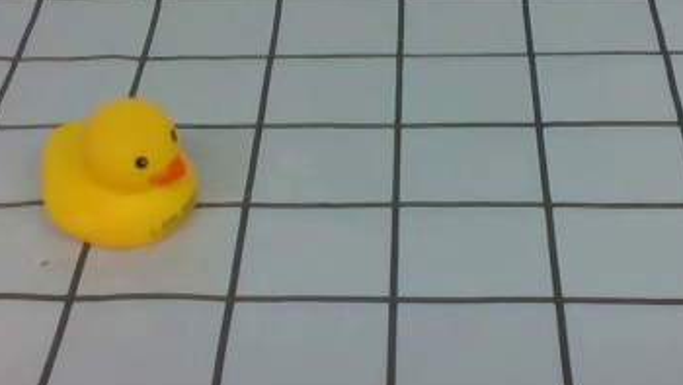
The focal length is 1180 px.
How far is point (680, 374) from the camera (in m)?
0.27
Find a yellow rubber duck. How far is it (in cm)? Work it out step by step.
Location: (120, 176)
Edge pixels: (48, 213), (181, 147)
Span in the image = sqrt((181 - 48)^2 + (213 - 147)^2) = 148 px
True span ≈ 3.9 cm
Distance = focal length * true span / span in the image = 1180 * 3.9 / 148 = 31.1 cm
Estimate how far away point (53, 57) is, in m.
0.36
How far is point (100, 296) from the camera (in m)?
0.29
